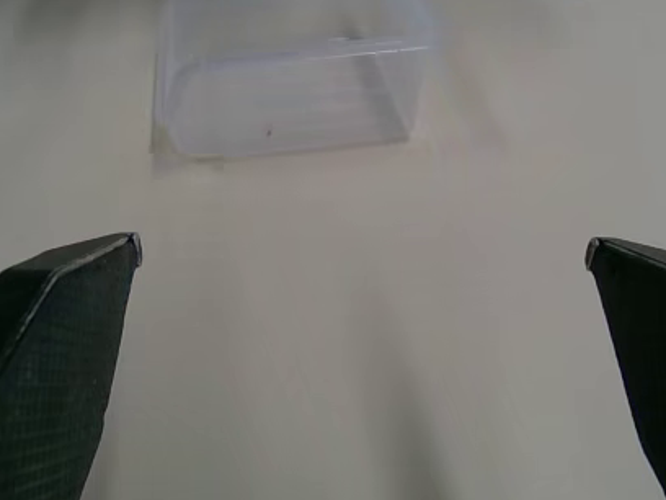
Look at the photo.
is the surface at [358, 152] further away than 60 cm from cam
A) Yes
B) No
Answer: B
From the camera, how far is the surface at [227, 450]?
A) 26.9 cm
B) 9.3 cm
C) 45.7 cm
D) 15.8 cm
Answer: D
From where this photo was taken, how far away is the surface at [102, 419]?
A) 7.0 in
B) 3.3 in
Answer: B
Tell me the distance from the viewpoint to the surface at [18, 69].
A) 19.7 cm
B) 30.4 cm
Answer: B
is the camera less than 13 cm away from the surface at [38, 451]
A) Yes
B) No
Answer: A
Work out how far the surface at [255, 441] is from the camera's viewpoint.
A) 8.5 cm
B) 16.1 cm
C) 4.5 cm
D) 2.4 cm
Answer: B
